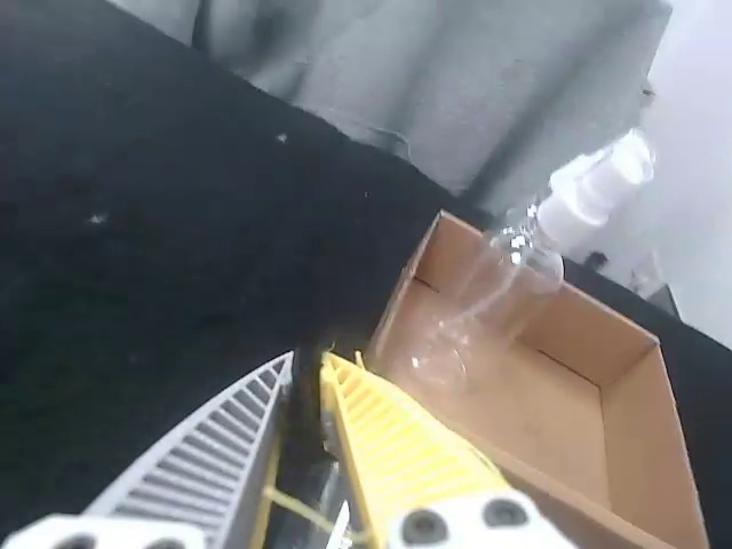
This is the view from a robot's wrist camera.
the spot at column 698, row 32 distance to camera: 129.1 centimeters
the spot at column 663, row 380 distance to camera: 29.4 centimeters
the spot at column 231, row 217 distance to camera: 30.6 centimeters
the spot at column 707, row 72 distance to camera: 126.0 centimeters
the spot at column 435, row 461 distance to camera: 9.3 centimeters
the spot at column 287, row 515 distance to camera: 20.1 centimeters
